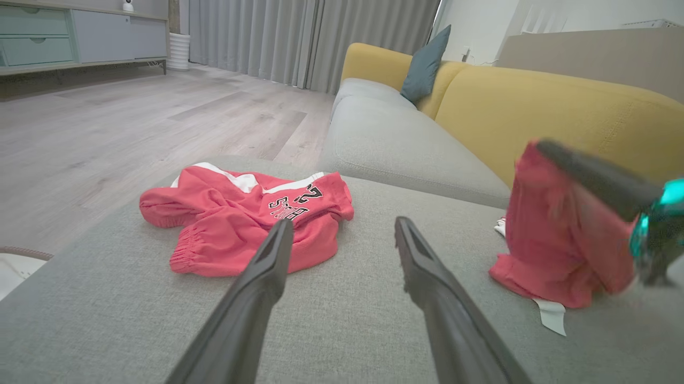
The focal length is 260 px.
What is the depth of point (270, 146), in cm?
153.0
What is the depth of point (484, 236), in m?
0.39
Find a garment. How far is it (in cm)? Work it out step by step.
Pixel: (259, 203)
Edges: (142, 214), (337, 229)
Span in the image = sqrt((337 - 142)^2 + (229 - 214)^2) = 196 px
Real span: about 21.4 cm
Distance = focal length * real span / span in the image = 260 * 21.4 / 196 = 28.4 cm
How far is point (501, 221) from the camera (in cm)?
44.5
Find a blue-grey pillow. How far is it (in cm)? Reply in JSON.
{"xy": [417, 88], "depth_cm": 182.4}
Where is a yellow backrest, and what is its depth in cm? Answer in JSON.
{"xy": [506, 107], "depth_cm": 94.1}
